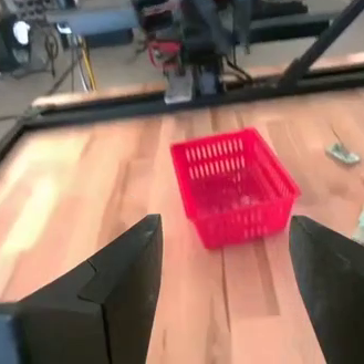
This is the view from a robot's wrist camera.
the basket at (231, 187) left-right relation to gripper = right
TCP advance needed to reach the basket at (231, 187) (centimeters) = 32.2
